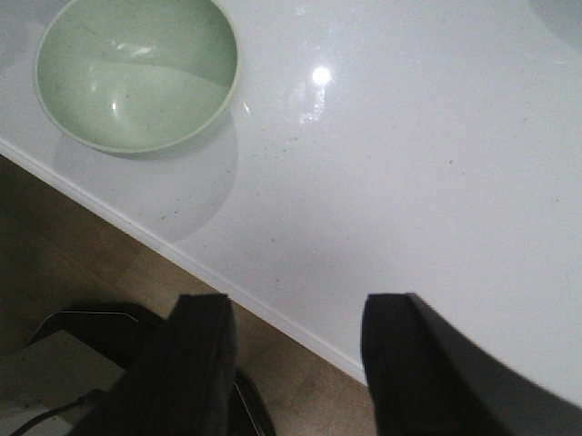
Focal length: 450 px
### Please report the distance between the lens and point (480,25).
It's roughly 375 millimeters from the lens.

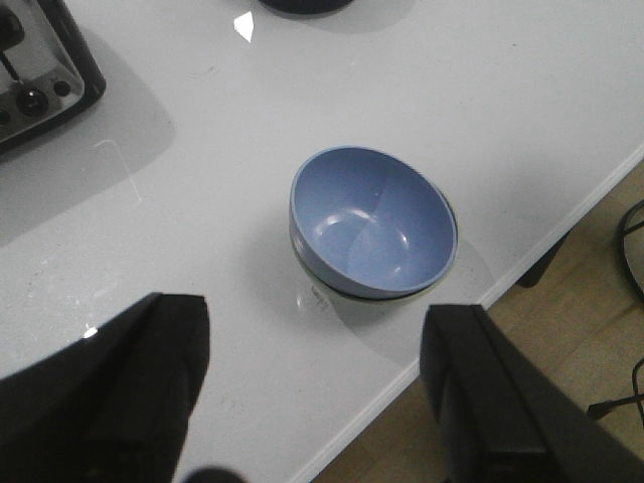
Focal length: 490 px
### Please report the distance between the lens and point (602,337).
It's roughly 1220 millimeters from the lens.

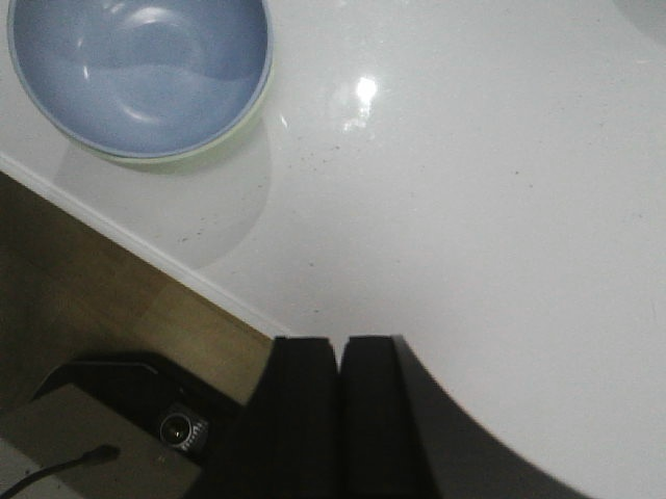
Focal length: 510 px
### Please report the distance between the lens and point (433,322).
It's roughly 308 millimeters from the lens.

